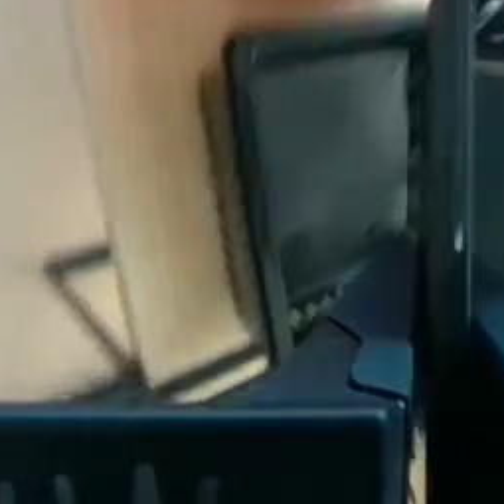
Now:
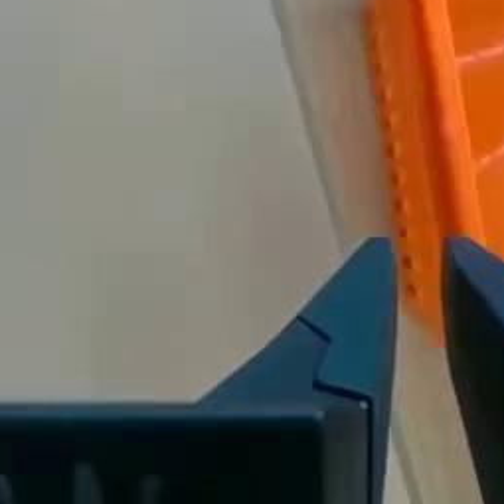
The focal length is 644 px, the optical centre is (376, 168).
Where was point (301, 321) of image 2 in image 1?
on the gripper
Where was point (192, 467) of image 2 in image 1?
on the gripper
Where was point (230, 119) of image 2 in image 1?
out of view
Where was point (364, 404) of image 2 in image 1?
on the gripper
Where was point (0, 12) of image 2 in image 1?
out of view
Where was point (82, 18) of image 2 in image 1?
out of view
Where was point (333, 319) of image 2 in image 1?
on the gripper
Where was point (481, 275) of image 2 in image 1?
on the gripper
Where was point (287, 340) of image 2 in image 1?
on the gripper
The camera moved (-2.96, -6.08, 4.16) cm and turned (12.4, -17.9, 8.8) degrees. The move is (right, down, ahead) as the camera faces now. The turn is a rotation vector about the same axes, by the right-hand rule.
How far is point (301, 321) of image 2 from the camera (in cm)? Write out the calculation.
Same point in image 1: it moves with the camera, so can't triangulate
Depth: about 7.4 cm
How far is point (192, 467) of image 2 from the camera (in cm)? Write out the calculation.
Same point in image 1: it moves with the camera, so can't triangulate
Depth: about 3.4 cm
